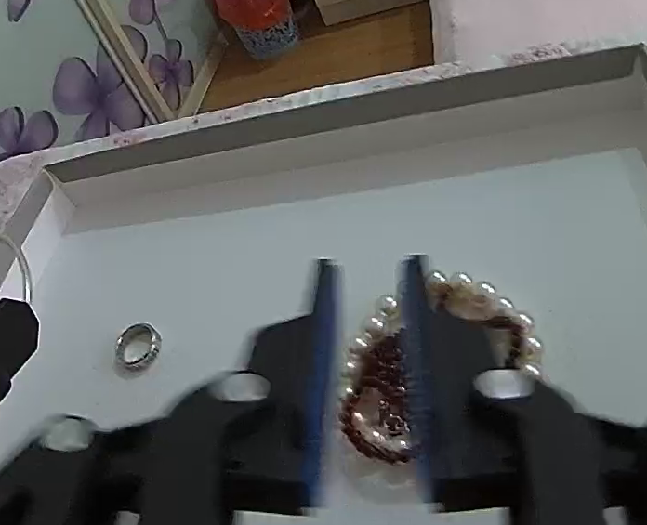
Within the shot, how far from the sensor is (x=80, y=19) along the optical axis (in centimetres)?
138.5

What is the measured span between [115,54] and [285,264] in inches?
60.38

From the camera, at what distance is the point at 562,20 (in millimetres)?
787

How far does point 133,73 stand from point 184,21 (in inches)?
16.30

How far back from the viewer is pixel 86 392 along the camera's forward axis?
24.0 centimetres

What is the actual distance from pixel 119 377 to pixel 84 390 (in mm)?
20

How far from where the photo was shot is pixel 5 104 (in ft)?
3.762

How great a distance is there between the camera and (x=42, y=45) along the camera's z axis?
1.254 m

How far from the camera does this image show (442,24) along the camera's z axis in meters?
0.924

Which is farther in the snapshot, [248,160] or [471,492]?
[248,160]

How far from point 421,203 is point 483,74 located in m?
0.062

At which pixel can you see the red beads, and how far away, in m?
(371, 373), 0.188 m

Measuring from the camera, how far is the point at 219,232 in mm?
273

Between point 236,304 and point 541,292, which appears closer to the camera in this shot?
point 541,292

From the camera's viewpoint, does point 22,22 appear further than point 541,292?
Yes

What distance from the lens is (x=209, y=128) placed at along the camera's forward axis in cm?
27.8

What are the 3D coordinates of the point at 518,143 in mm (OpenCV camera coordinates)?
(84, -50, 235)

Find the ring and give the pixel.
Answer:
(138, 345)

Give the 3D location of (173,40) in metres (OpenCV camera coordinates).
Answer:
(-0.522, -0.729, 1.793)
